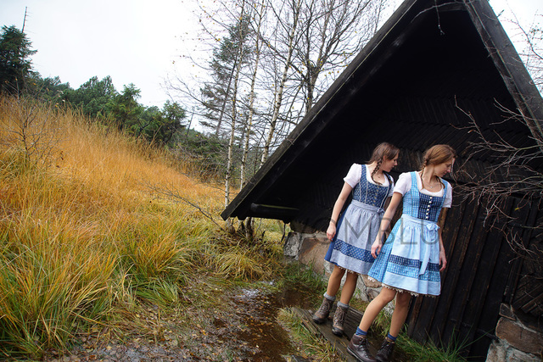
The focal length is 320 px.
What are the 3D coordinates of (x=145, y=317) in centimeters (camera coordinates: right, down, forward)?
(-112, 122, 282)

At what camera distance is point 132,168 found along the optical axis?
20.4 feet

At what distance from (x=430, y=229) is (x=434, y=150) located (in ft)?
2.07

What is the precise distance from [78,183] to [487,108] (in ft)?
16.9

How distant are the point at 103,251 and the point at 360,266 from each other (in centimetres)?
258

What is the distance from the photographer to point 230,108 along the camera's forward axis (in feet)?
20.2

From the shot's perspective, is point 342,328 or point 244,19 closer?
point 342,328

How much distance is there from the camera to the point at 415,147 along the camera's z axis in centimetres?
380

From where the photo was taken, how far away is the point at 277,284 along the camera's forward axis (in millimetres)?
4484

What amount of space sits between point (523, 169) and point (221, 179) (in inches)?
214

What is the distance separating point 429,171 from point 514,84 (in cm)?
87

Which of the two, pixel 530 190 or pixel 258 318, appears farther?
pixel 258 318

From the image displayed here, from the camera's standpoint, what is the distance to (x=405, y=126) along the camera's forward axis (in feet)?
13.0

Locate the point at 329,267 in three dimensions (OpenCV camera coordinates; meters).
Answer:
(0.86, 1.28, 4.69)

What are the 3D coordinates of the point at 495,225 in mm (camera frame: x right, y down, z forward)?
(2137, 422, 3023)

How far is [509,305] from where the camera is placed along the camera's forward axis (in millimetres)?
2613

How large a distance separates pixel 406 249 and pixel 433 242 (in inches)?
8.9

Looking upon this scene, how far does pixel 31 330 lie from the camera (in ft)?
7.22

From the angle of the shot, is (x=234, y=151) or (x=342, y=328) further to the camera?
(x=234, y=151)

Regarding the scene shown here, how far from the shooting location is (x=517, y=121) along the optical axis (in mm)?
3066

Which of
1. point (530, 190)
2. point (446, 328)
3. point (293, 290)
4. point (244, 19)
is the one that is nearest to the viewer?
point (530, 190)

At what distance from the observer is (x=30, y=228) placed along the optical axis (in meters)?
2.97

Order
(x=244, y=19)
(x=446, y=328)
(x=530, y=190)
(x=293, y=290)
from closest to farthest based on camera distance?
(x=530, y=190), (x=446, y=328), (x=293, y=290), (x=244, y=19)
